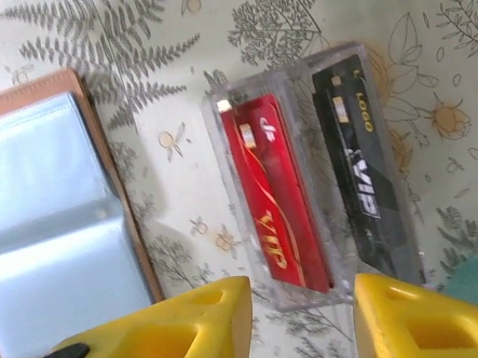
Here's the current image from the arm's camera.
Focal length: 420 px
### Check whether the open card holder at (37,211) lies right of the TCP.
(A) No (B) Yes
A

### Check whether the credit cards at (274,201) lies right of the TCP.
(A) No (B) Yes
A

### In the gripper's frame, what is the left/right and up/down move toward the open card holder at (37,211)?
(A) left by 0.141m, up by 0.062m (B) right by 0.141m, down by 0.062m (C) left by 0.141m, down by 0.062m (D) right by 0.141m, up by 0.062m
C

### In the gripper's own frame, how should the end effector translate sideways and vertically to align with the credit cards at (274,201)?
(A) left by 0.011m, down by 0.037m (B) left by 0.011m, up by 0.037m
A

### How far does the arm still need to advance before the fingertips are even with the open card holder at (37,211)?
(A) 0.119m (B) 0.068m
A

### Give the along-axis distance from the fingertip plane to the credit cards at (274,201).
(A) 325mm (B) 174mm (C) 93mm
C

